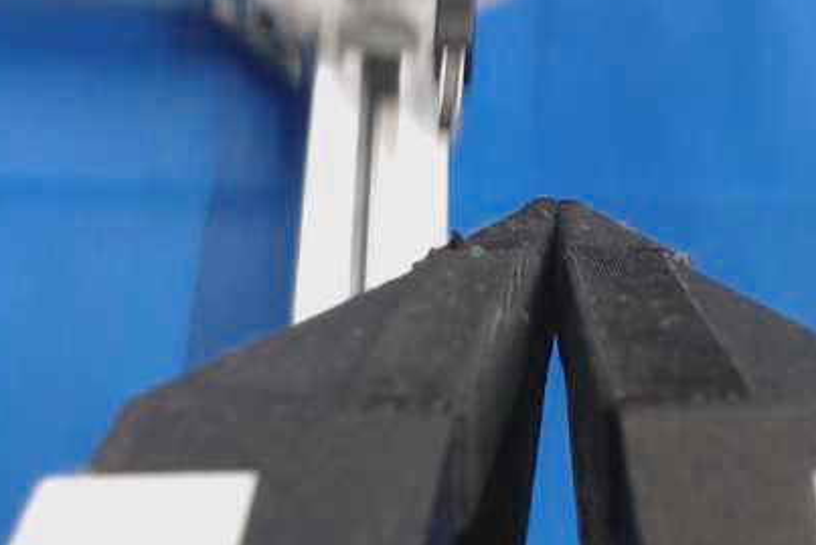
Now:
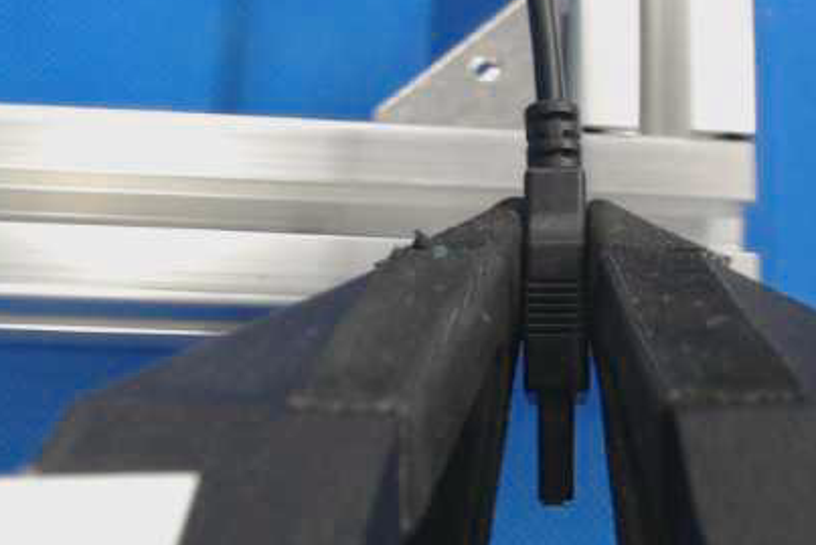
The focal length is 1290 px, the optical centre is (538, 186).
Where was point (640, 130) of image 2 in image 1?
out of view
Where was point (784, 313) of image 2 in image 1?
on the gripper
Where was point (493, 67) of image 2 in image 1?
out of view
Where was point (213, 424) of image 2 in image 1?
on the gripper
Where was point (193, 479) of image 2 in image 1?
on the gripper
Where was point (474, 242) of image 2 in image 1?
on the gripper
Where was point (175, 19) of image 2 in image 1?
out of view
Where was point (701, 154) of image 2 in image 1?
out of view
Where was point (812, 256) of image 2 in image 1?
out of view
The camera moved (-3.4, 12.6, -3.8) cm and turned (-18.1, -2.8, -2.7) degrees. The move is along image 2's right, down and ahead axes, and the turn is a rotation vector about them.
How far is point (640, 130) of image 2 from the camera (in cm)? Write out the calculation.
Same point in image 1: out of view, so can't triangulate
Depth ≈ 20.2 cm
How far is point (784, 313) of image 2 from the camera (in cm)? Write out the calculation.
Same point in image 1: it moves with the camera, so can't triangulate
Depth ≈ 10.1 cm
